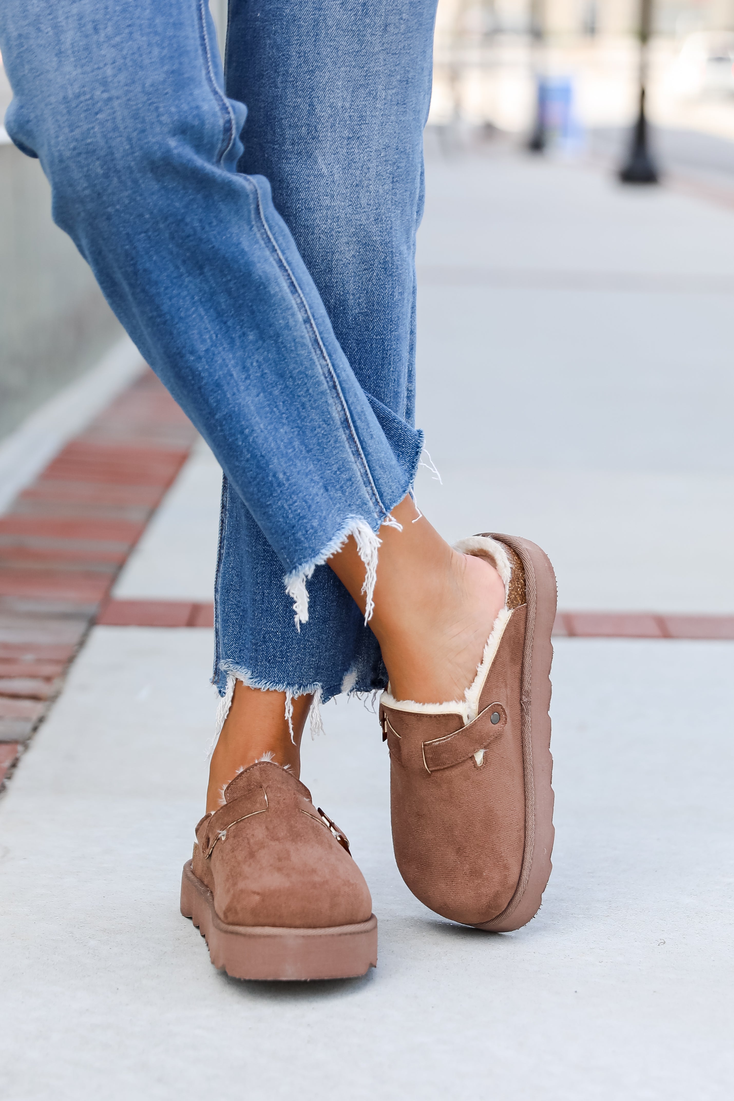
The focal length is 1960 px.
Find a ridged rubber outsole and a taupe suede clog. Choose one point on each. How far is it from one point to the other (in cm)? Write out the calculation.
Ridged rubber outsole: pixel (533, 734), depth ≈ 124.6 cm
Taupe suede clog: pixel (482, 763), depth ≈ 121.8 cm
Difference in the image plane ≈ 3.7 cm
Depth difference = 124.6 - 121.8 = 2.8 cm
Distance = √(difference in the image plane² + depth difference²) = √(3.7² + 2.8²) = 4.6 cm
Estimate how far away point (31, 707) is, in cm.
164.8
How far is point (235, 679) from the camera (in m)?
1.258
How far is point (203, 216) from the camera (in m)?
1.094
